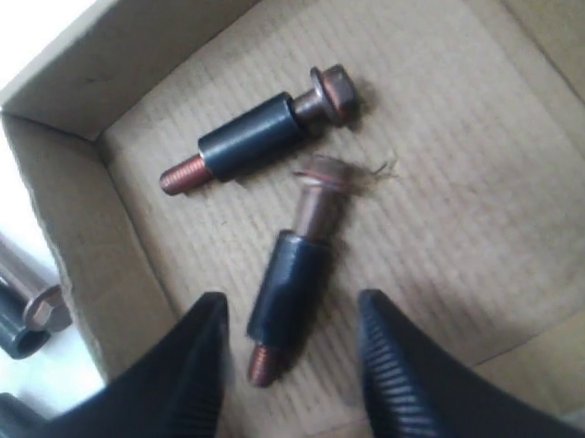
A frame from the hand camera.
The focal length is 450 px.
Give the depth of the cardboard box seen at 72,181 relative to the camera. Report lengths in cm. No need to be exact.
roughly 16 centimetres
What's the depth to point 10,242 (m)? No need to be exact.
roughly 0.20 metres
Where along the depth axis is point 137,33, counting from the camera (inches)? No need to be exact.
roughly 6 inches
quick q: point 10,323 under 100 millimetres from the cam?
no
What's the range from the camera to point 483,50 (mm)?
roughly 138 millimetres
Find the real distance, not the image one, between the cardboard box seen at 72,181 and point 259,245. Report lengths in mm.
roughly 70 millimetres
